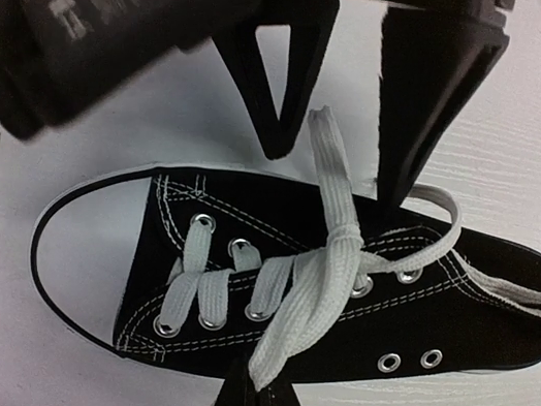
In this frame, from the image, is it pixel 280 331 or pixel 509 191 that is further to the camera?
pixel 509 191

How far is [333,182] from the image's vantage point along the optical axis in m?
0.114

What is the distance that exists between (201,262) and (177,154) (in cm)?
7.2

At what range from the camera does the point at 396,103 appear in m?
0.087

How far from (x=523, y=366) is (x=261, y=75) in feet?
0.565

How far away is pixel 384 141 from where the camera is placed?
0.100 meters

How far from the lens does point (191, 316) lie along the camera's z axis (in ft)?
0.373

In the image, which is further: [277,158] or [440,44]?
[277,158]

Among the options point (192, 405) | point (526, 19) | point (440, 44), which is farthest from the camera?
point (526, 19)

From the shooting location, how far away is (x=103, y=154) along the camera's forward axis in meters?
0.171

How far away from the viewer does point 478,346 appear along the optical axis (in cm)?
11.8

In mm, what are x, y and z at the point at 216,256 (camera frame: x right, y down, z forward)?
(-20, 19, 125)

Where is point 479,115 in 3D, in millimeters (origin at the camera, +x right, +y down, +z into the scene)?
(127, -52, 183)

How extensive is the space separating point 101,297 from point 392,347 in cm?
13.3

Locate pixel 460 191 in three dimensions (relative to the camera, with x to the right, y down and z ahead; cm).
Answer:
(10.3, -0.5, 17.1)

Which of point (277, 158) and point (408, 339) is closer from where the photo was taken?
point (408, 339)

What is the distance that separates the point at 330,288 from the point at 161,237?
0.069 meters

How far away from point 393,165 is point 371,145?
7.5cm

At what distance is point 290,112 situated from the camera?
5.91 inches

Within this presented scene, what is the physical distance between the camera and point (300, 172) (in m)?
0.171

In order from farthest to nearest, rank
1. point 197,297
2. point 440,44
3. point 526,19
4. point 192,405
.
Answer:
point 526,19
point 192,405
point 197,297
point 440,44

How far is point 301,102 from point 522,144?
0.487 feet

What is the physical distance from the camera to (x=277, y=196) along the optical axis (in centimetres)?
13.6
